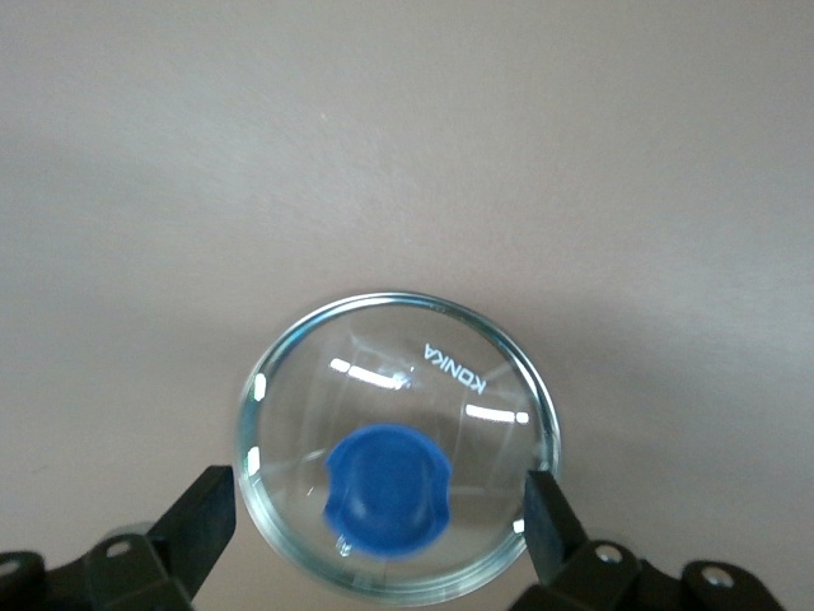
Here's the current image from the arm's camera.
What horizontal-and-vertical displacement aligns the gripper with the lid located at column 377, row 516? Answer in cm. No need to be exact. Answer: 0 centimetres left; 3 centimetres down.
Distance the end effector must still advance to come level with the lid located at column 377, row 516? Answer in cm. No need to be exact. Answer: 5 centimetres.
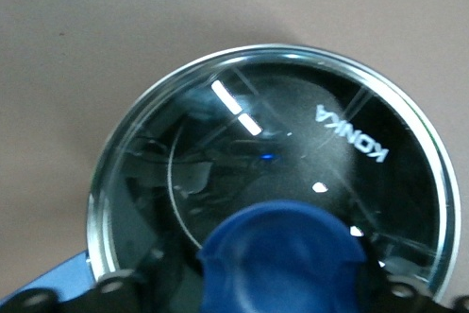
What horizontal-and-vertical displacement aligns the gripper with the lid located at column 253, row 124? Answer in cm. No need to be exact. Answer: 1 centimetre left; 6 centimetres up.
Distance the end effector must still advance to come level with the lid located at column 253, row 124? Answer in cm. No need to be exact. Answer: 2 centimetres.
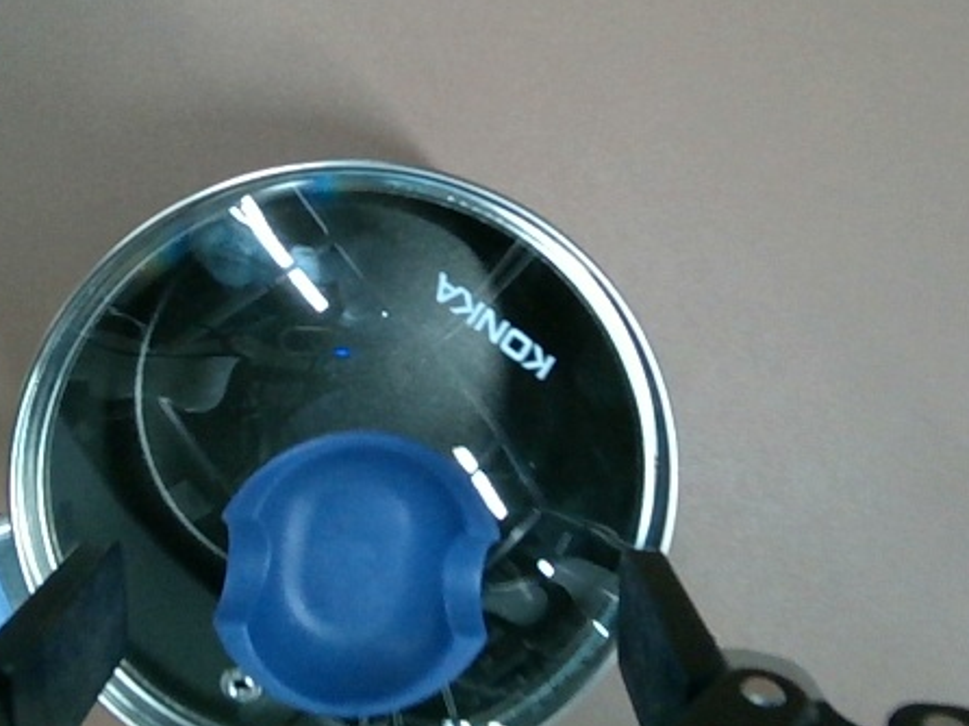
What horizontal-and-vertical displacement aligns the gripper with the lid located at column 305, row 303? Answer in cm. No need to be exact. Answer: 2 centimetres left; 5 centimetres up.
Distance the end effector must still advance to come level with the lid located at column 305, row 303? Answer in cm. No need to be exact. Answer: 8 centimetres.
